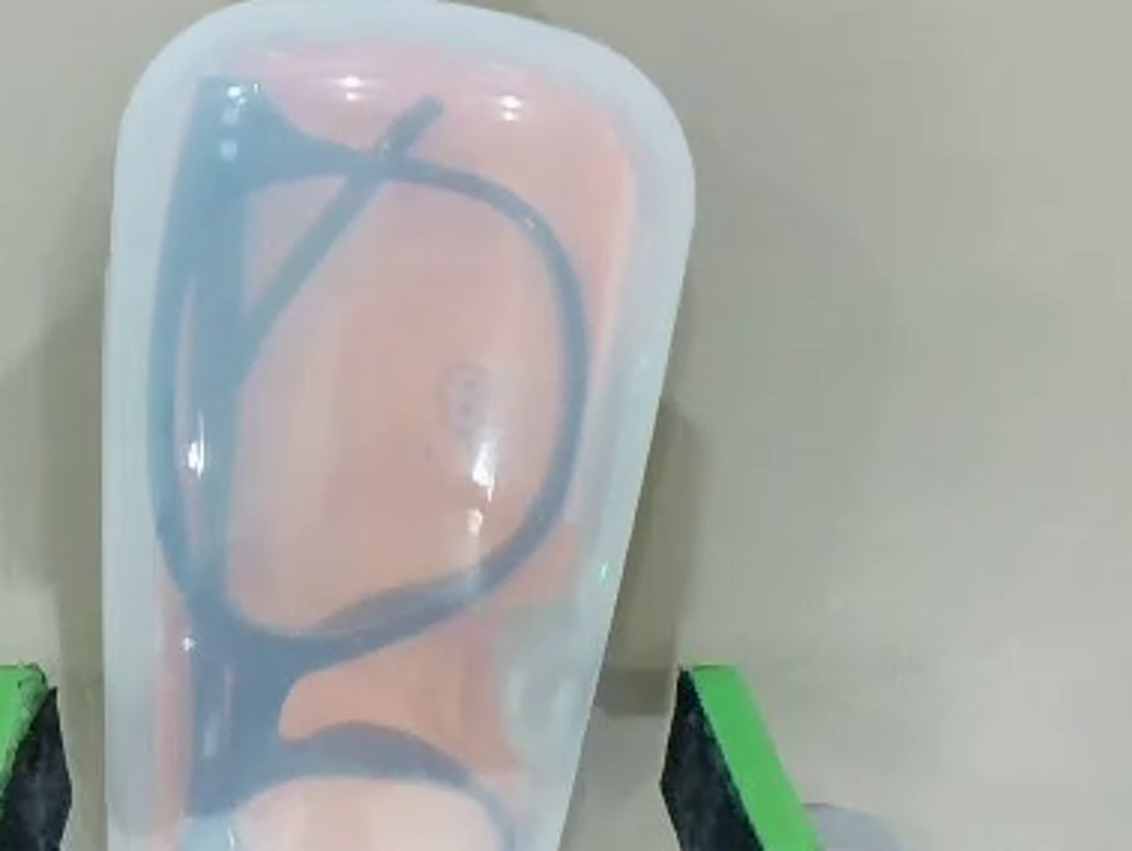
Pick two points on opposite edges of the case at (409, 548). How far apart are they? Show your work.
True size ≈ 6.7 cm
Edges: (102, 525), (622, 565)
Apparent size = sqrt((622 - 102)^2 + (565 - 525)^2) = 522 px
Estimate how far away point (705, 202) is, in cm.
13.5
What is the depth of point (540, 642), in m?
0.131
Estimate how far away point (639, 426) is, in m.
0.132
